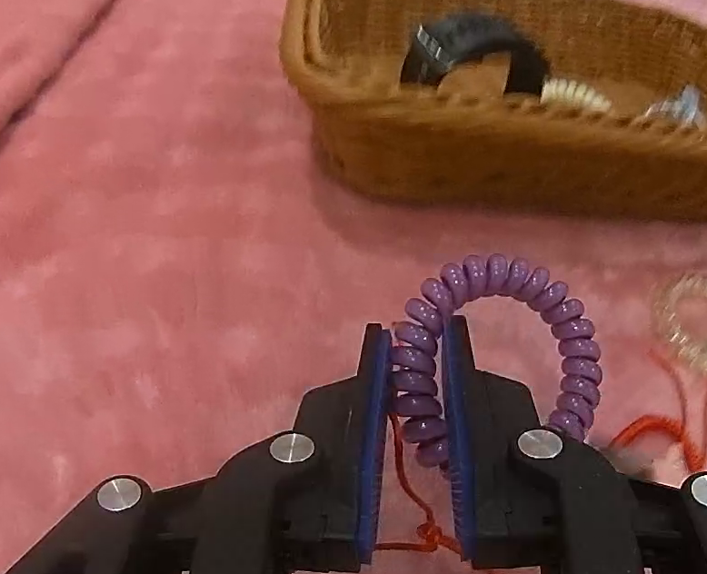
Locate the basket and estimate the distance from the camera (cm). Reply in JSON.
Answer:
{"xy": [556, 163], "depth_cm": 19.4}

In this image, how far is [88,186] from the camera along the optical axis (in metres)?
0.20

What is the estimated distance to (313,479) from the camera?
79 millimetres

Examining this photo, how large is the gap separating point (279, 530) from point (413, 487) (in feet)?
0.26

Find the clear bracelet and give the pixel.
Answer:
(706,327)

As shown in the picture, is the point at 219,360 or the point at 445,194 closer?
the point at 219,360

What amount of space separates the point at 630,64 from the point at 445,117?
240 millimetres

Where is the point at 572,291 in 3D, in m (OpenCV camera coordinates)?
(0.081, 0.003, 0.197)

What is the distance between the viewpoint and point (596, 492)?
6.7 cm

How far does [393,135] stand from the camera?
0.598 feet

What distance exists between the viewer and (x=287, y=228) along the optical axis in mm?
202

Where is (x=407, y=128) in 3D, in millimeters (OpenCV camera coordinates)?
(17, -51, 176)

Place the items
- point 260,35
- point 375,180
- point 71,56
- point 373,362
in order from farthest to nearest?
point 260,35 > point 71,56 > point 375,180 > point 373,362

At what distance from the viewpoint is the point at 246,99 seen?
25.8 cm

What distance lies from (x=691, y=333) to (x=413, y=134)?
0.13 meters

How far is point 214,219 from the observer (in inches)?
7.89

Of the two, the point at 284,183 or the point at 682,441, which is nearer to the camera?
the point at 682,441

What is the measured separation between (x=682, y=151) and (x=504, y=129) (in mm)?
73

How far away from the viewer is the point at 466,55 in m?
0.18

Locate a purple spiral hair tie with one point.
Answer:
(511,286)
